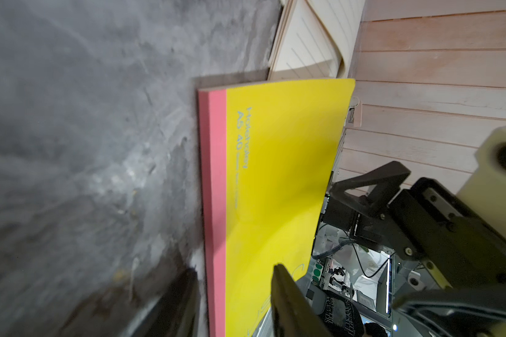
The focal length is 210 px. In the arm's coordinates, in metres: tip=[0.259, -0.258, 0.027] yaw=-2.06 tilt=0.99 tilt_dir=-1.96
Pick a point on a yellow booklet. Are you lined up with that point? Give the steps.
Yellow booklet: pixel (272, 126)
Going straight down, the gripper lands at: (217, 263)
Gap right in the picture: about 0.034 m
Gap up in the picture: about 0.058 m
Picture right, in the arm's axes = (cos(yaw), sin(yaw)) = (cos(-2.06), sin(-2.06)) = (-0.470, -0.883)
Picture up, in the arm's axes = (-sin(yaw), cos(yaw)) = (0.883, -0.470)
Move = gap right * picture right + gap up * picture up = 0.034 * (-0.470, -0.883) + 0.058 * (0.883, -0.470) = (0.035, -0.057) m
Target = tip + move = (0.259, -0.258) + (0.035, -0.057) = (0.294, -0.315) m
Length of the move = sqrt(0.035^2 + (-0.057)^2) = 0.067 m
Lined up (within 0.02 m)? 0.067 >= 0.02, so no
